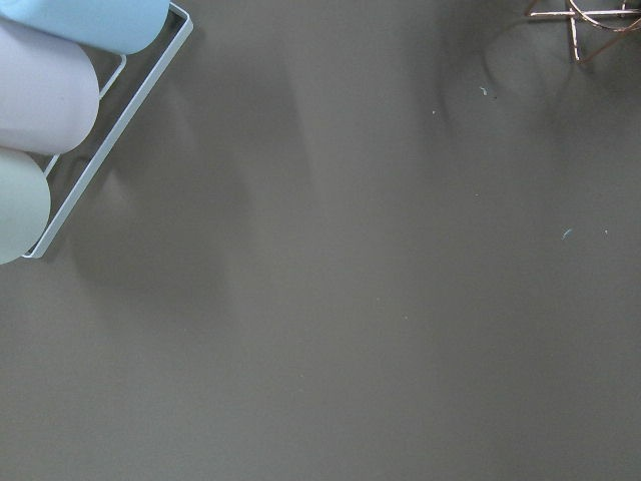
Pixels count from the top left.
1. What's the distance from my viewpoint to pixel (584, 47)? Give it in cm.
39.4 cm
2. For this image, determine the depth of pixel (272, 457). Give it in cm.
36.6 cm
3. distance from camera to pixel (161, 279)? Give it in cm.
37.1 cm
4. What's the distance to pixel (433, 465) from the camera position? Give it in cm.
37.0 cm
